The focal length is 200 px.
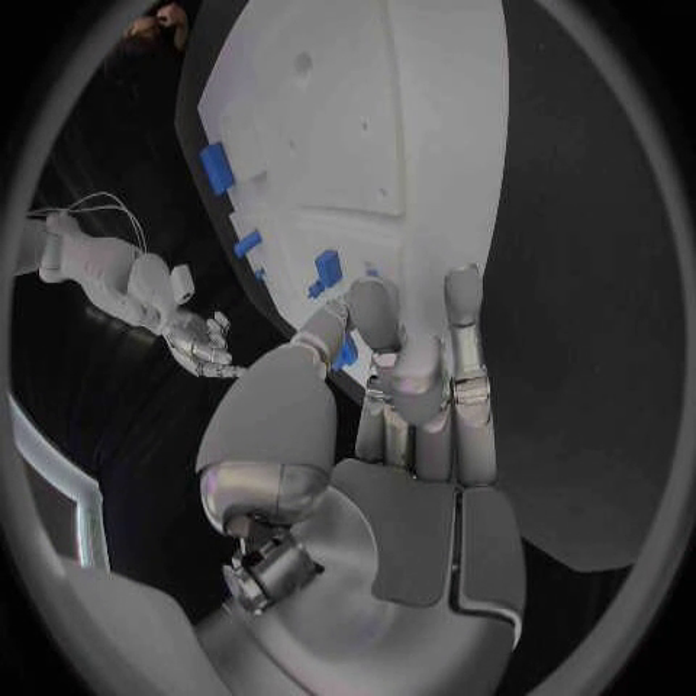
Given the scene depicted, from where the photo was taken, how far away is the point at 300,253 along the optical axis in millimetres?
224

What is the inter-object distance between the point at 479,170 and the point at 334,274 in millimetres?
134

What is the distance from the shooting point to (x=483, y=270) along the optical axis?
9.5 cm

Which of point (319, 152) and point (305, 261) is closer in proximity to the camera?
point (319, 152)

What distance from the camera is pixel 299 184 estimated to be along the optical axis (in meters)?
0.148

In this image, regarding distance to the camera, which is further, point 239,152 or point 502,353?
point 239,152

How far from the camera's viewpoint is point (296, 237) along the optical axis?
20.9 centimetres

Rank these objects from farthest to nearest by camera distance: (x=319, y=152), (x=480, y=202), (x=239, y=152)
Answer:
(x=239, y=152) → (x=319, y=152) → (x=480, y=202)

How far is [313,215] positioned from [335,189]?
49mm

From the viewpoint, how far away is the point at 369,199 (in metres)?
0.112

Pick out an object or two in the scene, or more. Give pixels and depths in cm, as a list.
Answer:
- board [377,131]: 7.9 cm

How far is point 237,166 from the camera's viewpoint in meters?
0.190

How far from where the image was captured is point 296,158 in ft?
0.424

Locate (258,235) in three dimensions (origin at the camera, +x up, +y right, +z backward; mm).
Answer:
(139, -141, -267)

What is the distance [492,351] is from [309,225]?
186 mm

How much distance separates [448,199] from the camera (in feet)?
0.284

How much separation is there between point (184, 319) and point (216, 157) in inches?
8.25

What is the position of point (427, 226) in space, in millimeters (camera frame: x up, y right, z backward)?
(59, 46, -106)
